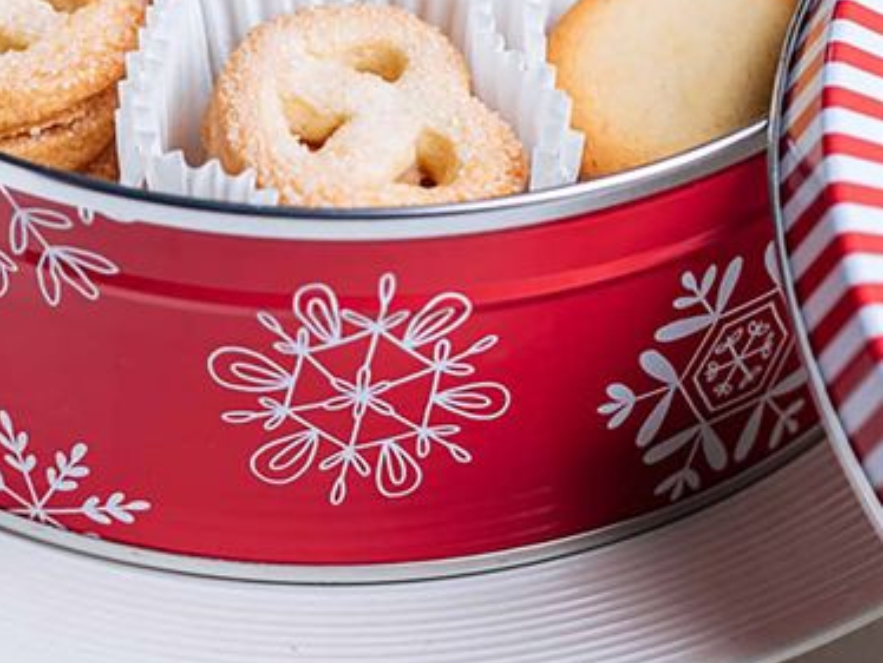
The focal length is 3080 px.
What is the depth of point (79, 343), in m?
0.360
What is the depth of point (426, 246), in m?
0.347
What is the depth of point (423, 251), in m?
0.347
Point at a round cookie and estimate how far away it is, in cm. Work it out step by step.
Pixel: (360, 114)
Edges: (216, 86), (525, 152)
Span in the image = sqrt((525 - 216)^2 + (152 - 86)^2) = 316 px
Real span: about 3.9 cm
Depth = focal length * real span / span in the image = 3080 * 3.9 / 316 = 38.0 cm
